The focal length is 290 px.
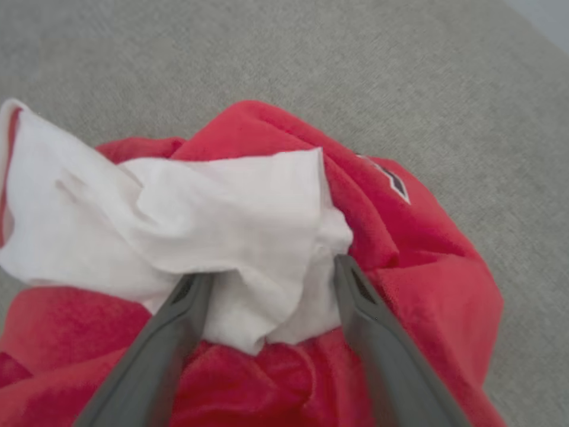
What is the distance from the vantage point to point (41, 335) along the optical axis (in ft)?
0.275

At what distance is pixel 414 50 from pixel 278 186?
159mm

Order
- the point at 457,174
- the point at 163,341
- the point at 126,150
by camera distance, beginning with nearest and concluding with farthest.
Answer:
the point at 163,341 → the point at 126,150 → the point at 457,174

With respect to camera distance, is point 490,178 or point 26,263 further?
point 490,178

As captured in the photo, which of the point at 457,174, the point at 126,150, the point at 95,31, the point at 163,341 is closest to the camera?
the point at 163,341

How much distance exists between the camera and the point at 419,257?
0.352 feet

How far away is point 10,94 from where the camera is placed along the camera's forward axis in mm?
178

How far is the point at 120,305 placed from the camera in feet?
0.296

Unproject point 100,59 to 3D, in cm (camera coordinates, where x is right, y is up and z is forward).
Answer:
(-11.5, 9.7, 18.2)

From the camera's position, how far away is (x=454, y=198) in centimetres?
16.1

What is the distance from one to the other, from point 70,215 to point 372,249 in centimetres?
10.1

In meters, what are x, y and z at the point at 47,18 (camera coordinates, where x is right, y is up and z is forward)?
(-0.162, 0.134, 0.193)

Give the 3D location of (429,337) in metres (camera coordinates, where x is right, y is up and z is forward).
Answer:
(0.043, -0.037, 0.086)

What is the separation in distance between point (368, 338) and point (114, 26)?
0.763ft

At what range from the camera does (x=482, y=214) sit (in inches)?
6.29

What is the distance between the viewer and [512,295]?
147 millimetres

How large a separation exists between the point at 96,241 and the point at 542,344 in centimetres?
20.1

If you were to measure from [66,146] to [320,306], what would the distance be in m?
0.098

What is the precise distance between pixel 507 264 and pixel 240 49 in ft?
0.628

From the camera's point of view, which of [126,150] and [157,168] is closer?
[157,168]

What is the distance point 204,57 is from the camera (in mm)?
181

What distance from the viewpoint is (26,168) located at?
9.1cm
